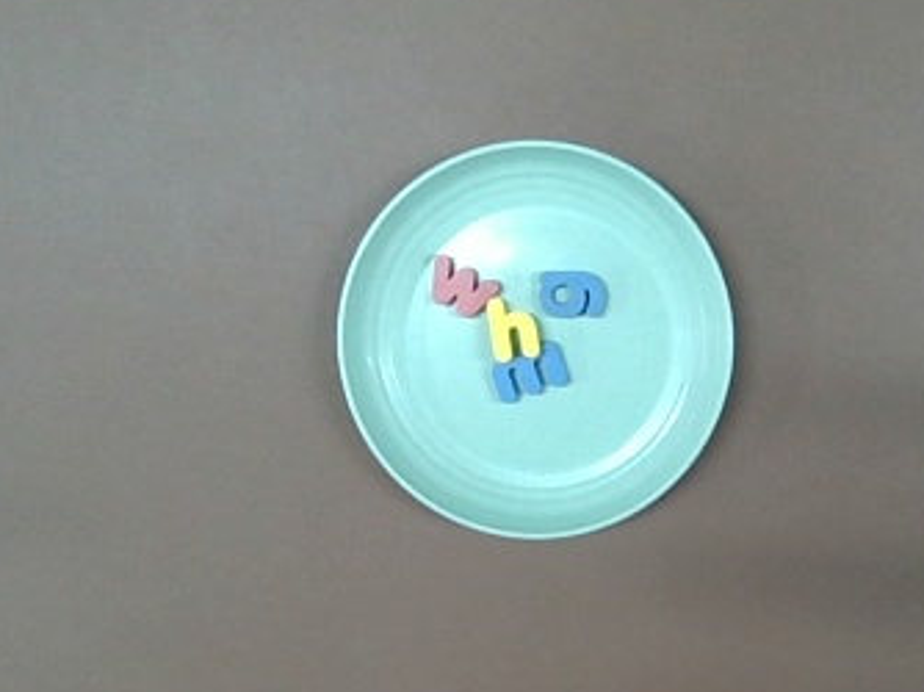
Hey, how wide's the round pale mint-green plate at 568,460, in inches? 7.8
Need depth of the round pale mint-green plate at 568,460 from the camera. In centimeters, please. 57.1
